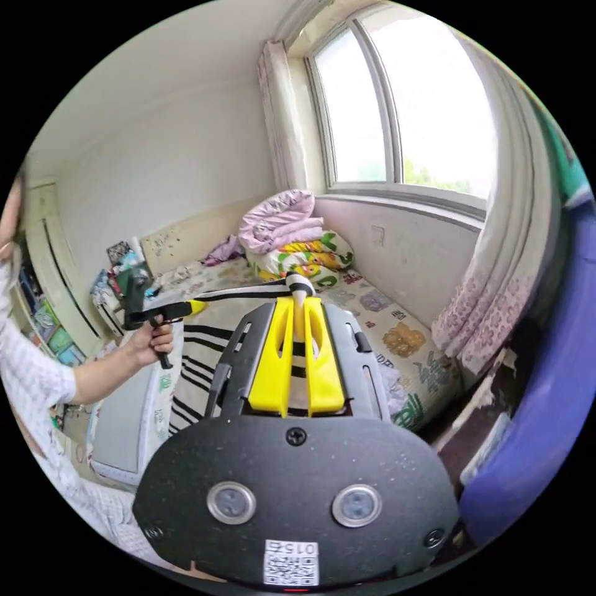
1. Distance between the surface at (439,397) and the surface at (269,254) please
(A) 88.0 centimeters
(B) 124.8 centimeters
B
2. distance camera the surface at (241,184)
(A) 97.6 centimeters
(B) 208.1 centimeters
B
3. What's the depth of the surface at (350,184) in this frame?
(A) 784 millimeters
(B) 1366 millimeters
B
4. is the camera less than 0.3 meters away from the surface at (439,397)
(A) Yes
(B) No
B
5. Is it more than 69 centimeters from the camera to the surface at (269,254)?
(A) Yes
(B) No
A
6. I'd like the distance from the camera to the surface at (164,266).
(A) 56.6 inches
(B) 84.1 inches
B
